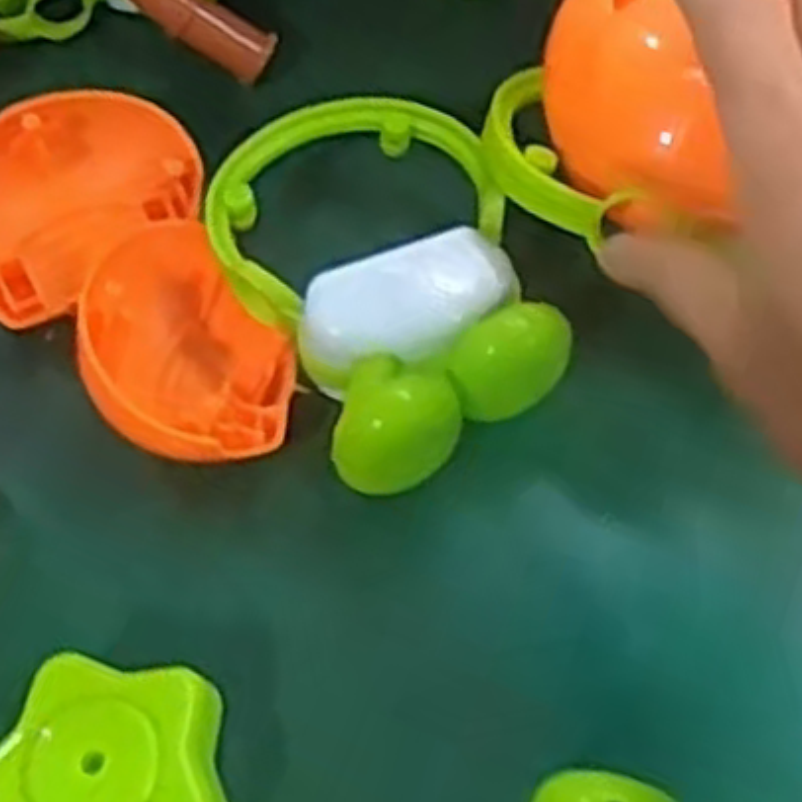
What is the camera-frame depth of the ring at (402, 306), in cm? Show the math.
Opposite edges: (266, 125), (450, 459)
Actual size across the line of sight ≈ 12.4 cm
Apparent size = √((450 - 266)² + (459 - 125)²) = 381 px
Focal length ≈ 1370 px
Depth = focal length · actual size / apparent size = 1370 · 12.4 / 381 = 44.6 cm
